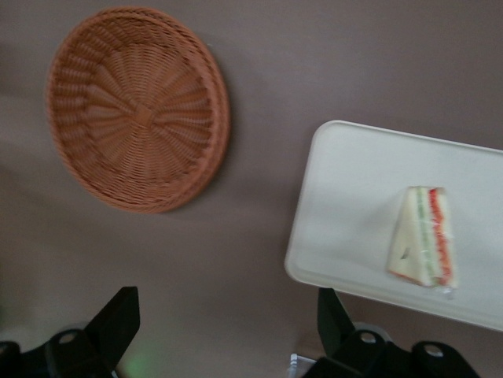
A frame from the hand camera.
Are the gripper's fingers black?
Yes, they are black.
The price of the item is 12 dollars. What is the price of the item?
The item's price is 12 dollars.
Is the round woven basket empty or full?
Empty
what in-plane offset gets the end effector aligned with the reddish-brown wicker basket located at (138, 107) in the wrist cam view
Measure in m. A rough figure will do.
0.17 m left, 0.13 m up
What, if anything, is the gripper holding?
The gripper isn't holding anything.
